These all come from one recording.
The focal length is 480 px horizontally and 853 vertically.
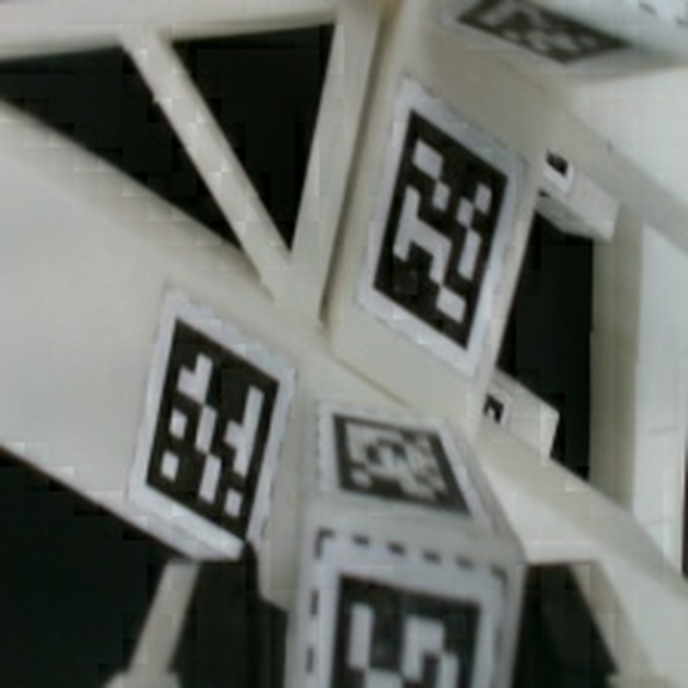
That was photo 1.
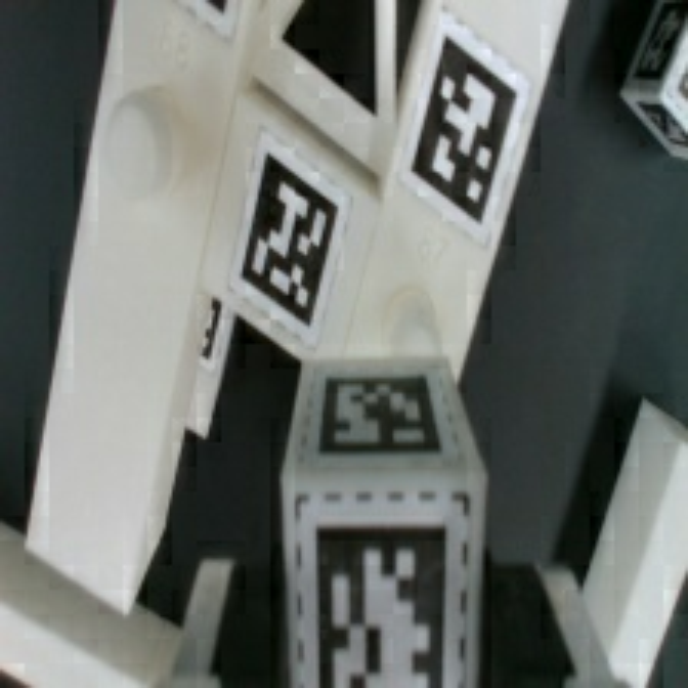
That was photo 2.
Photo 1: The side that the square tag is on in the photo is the left.
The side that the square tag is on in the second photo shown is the right.
